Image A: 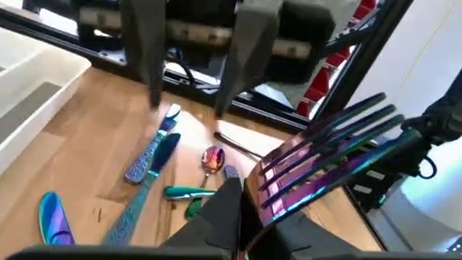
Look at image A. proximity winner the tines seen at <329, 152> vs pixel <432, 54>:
The tines seen at <329, 152>
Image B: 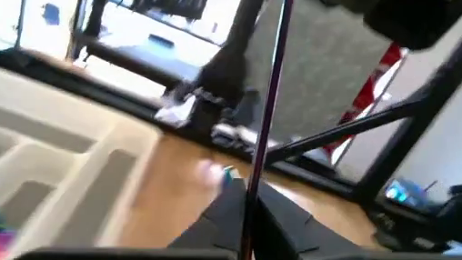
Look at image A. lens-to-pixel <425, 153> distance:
65 cm
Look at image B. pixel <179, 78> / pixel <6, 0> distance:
269 cm
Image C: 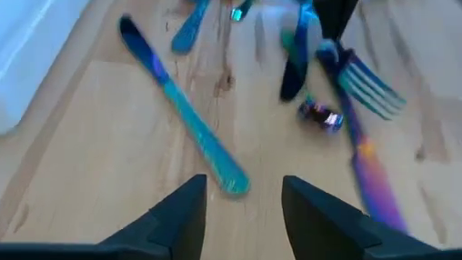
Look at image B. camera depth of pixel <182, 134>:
53 cm
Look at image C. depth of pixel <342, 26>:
27 cm
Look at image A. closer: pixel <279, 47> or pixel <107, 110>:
Pixel <279, 47>
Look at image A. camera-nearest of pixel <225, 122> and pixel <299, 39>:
Pixel <299, 39>
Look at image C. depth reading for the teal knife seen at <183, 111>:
23 cm
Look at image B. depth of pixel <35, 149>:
28 cm
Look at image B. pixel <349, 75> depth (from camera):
217 cm
